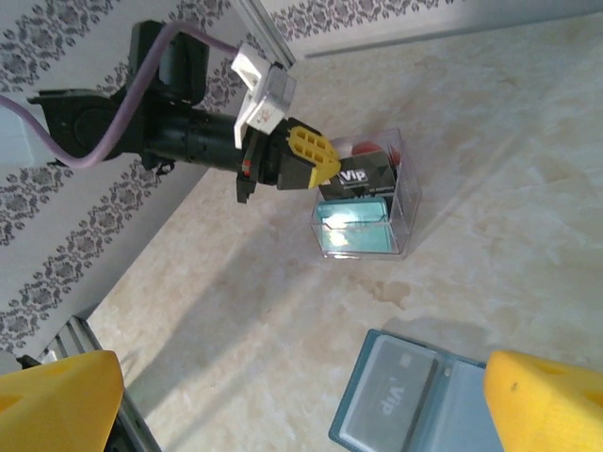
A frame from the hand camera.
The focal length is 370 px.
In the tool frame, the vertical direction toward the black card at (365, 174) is down.
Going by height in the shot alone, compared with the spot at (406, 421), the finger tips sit higher.
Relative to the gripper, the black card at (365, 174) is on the right.
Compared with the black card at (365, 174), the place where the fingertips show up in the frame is lower.
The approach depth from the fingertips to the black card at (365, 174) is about 326 millimetres.
